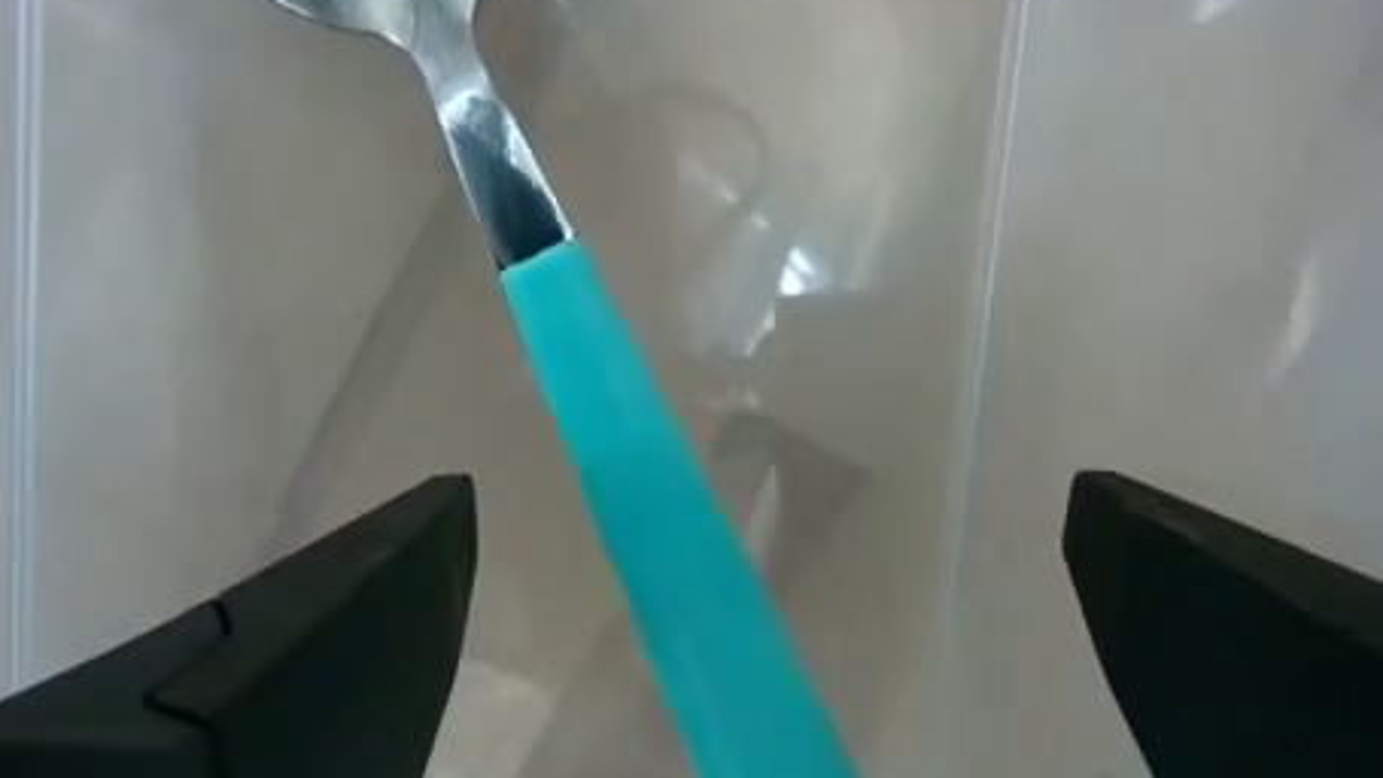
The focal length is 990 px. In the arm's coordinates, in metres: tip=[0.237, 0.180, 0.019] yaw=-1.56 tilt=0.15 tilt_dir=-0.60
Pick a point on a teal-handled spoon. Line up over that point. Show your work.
Teal-handled spoon: at (615, 363)
Where the gripper would land: (738, 424)
Gap right in the picture ~ -0.018 m
Gap up in the picture ~ 0.017 m
Picture right, in the arm's axes = (cos(yaw), sin(yaw)) = (cos(-1.56), sin(-1.56)) = (0.011, -1.000)
Picture up, in the arm's axes = (-sin(yaw), cos(yaw)) = (1.000, 0.011)
Move = gap right * picture right + gap up * picture up = -0.018 * (0.011, -1.000) + 0.017 * (1.000, 0.011) = (0.017, 0.018) m
Target = tip + move = (0.237, 0.180) + (0.017, 0.018) = (0.254, 0.198) m
Length of the move = sqrt(0.017**2 + 0.018**2) = 0.025 m
Lined up before moving (within 0.02 m)? 0.025 >= 0.02, so no
